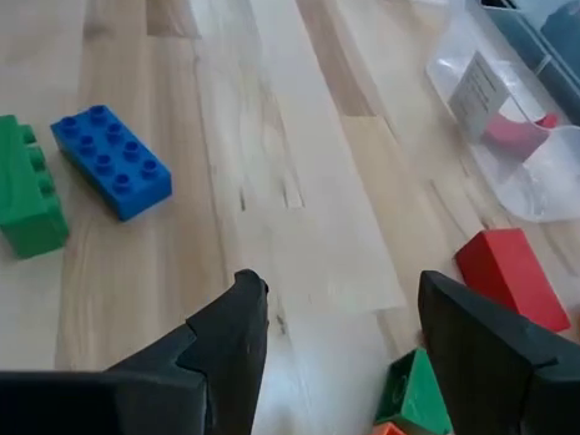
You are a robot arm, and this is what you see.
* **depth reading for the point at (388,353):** 20.7 cm
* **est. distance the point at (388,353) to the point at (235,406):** 14.7 cm
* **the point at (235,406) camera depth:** 7.8 cm
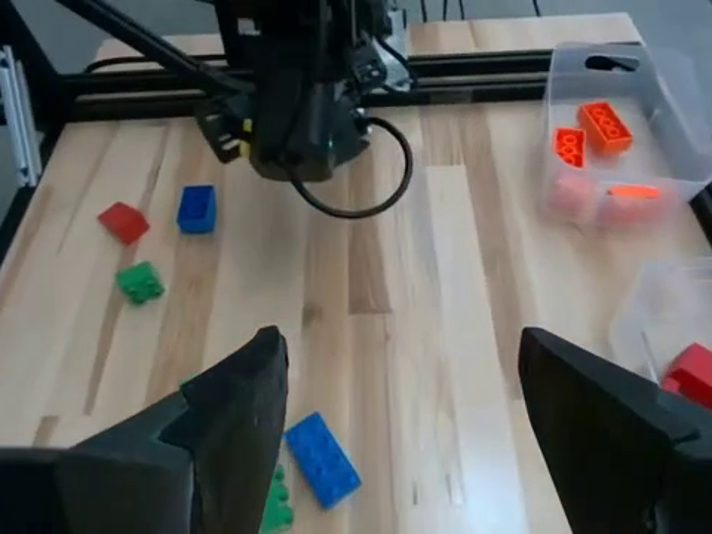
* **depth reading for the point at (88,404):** 41.3 cm
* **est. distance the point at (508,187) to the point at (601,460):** 48.3 cm
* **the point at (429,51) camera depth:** 66.2 cm
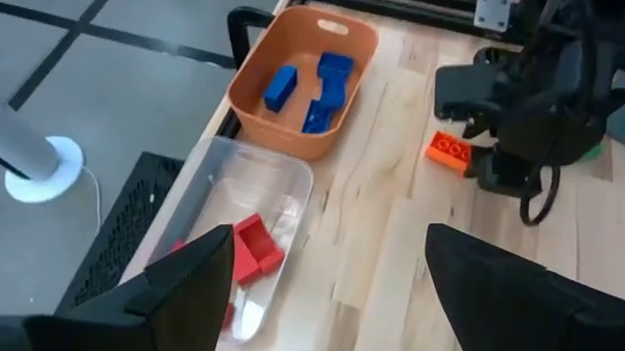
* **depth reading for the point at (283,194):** 47.1 cm
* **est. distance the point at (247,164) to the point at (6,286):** 125.0 cm
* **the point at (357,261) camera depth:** 43.4 cm
